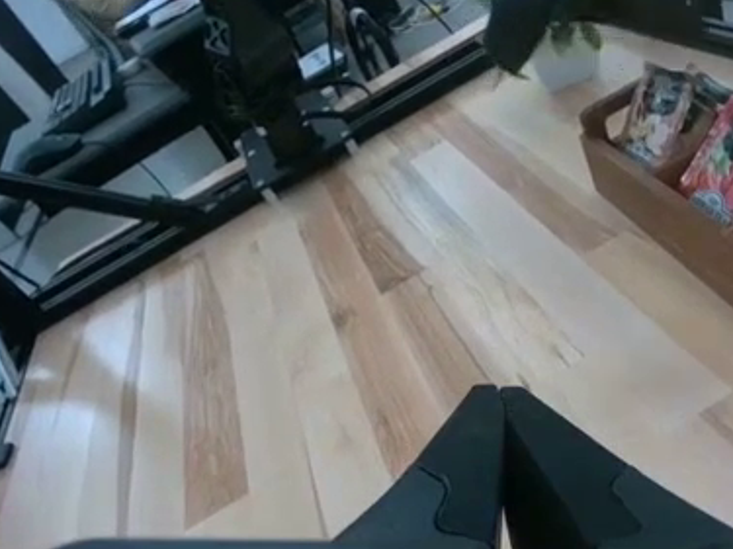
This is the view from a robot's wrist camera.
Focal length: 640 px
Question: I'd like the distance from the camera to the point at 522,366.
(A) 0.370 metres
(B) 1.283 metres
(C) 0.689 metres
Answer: (A) 0.370 metres

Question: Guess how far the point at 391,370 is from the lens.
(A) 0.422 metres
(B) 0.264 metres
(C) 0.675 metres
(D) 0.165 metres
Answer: (A) 0.422 metres

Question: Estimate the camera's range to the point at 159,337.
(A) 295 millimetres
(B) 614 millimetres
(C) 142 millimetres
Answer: (B) 614 millimetres

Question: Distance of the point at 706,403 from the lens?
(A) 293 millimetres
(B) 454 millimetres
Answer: (A) 293 millimetres

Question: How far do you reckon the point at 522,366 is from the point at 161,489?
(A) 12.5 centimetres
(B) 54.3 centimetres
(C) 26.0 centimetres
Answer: (C) 26.0 centimetres

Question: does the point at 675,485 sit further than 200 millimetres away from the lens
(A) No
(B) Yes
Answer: (B) Yes

